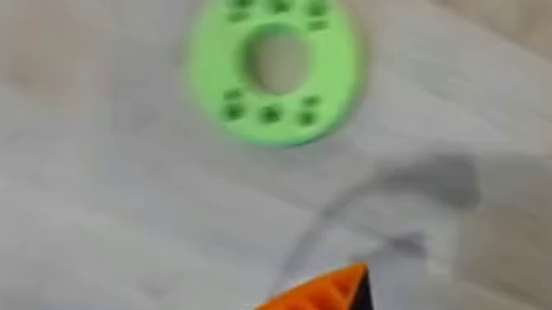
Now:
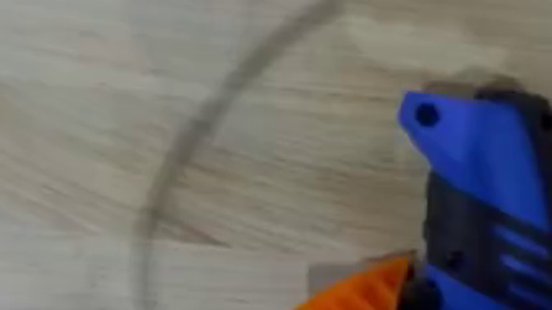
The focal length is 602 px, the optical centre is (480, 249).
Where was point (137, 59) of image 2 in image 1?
out of view
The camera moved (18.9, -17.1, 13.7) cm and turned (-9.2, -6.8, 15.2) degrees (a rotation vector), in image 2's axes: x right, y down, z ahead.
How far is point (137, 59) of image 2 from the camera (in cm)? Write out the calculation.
Same point in image 1: out of view, so can't triangulate
Estimated depth ≈ 18.6 cm
